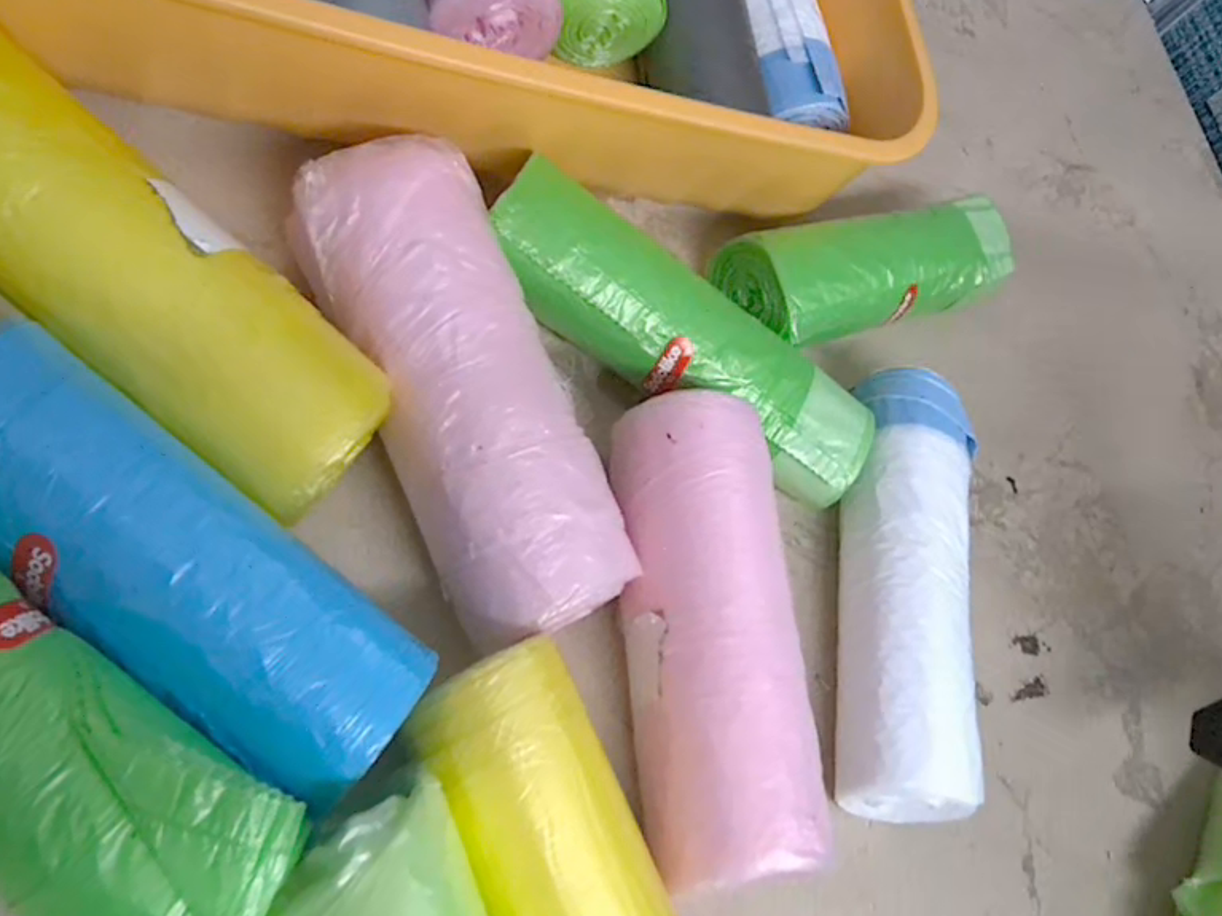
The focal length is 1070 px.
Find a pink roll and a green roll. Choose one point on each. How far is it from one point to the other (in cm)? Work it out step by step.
Pink roll: pixel (712, 655), depth ≈ 29.4 cm
Green roll: pixel (617, 297), depth ≈ 33.4 cm
Difference across the image ≈ 10.1 cm
Depth difference = 33.4 − 29.4 = 4.0 cm
Straight-line distance = √(difference across the image² + depth difference²) = √(10.1² + 4.0²) = 10.9 cm
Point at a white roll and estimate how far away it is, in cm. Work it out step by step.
Position in the image: (904, 569)
Edge pixels: (909, 370), (909, 822)
Span in the image = 822 − 370 = 452 px
Actual span ≈ 14.5 cm
Depth = focal length × actual span / span in the image = 1070 × 14.5 / 452 = 34.3 cm
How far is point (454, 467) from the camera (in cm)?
28.0
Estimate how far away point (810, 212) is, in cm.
42.8
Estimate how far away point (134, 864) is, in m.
0.203
